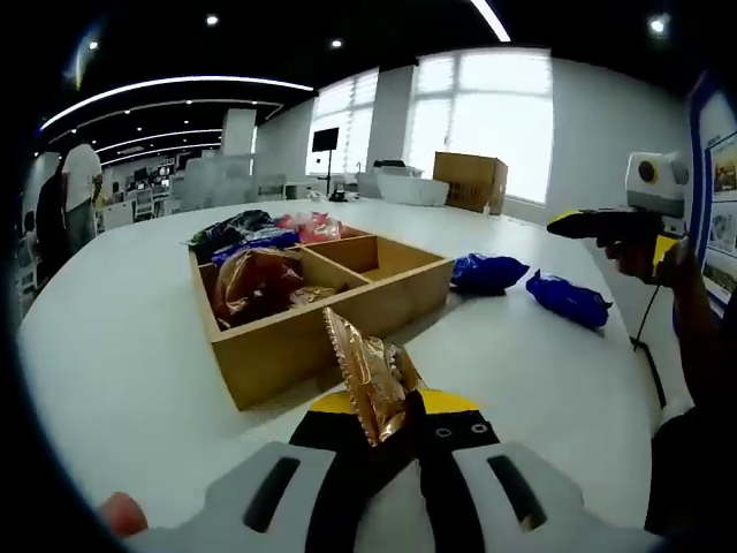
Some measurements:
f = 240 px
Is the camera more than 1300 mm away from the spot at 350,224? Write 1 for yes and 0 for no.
0
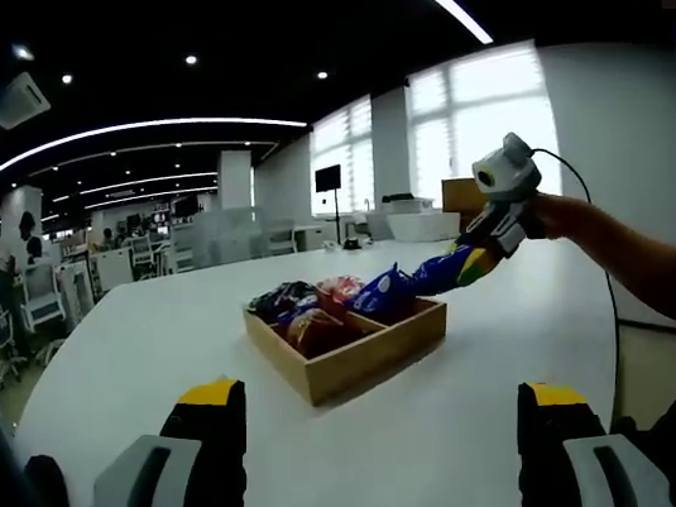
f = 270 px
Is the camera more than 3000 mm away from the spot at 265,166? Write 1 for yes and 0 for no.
1
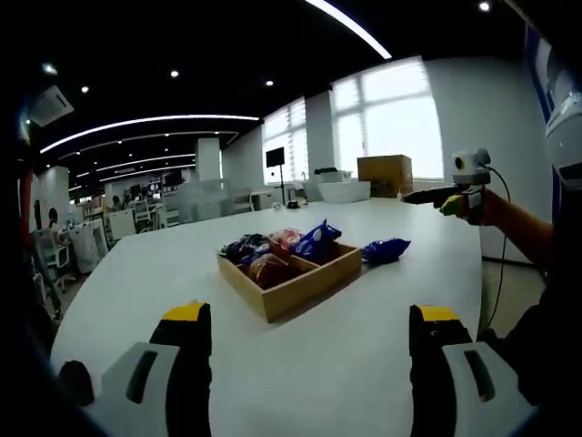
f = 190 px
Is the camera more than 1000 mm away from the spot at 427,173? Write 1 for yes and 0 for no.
1
